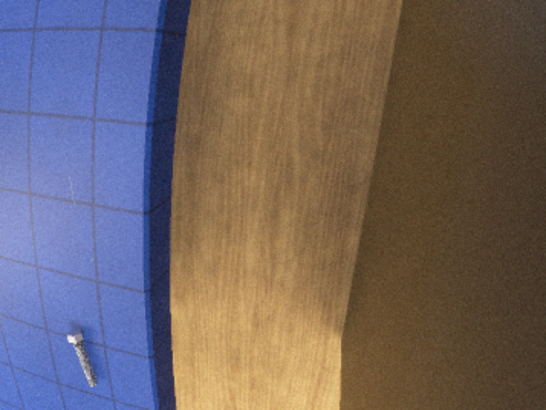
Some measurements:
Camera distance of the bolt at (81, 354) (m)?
0.202
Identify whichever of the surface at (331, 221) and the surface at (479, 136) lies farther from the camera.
surface at (331, 221)
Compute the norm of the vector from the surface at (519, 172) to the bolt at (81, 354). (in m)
0.233
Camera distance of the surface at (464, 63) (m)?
0.313
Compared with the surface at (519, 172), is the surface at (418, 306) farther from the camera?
yes
